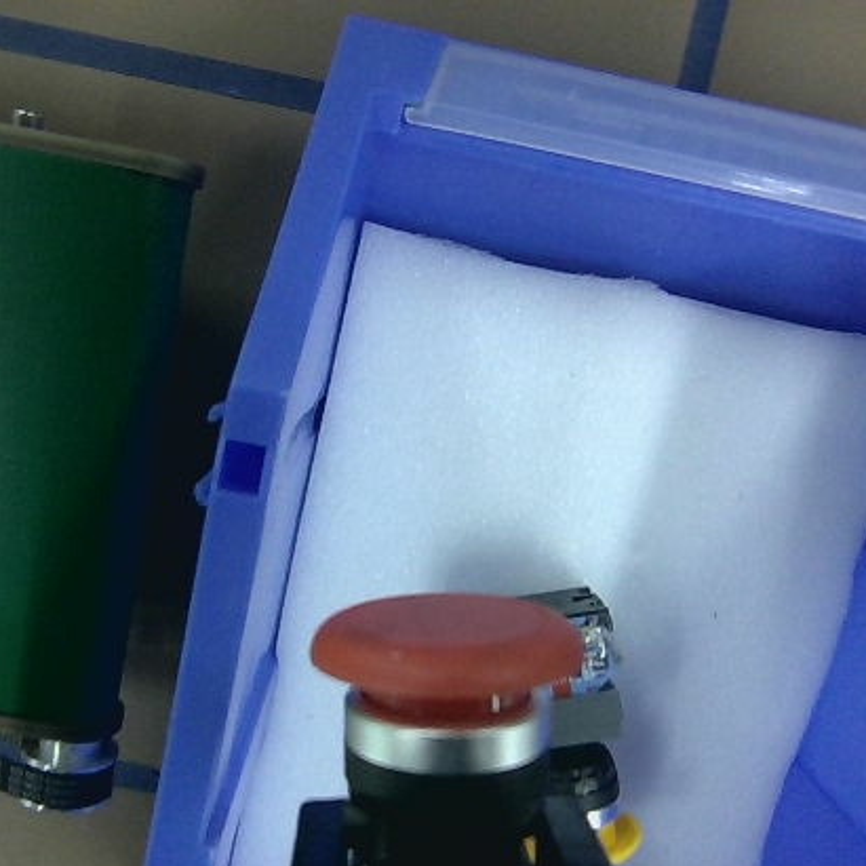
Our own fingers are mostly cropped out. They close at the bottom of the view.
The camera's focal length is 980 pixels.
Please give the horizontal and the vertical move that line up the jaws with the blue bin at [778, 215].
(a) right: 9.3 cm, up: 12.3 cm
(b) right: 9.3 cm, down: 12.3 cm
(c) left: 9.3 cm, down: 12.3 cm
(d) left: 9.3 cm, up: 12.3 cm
a
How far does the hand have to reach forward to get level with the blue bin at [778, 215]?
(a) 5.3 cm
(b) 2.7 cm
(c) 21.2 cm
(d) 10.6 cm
d
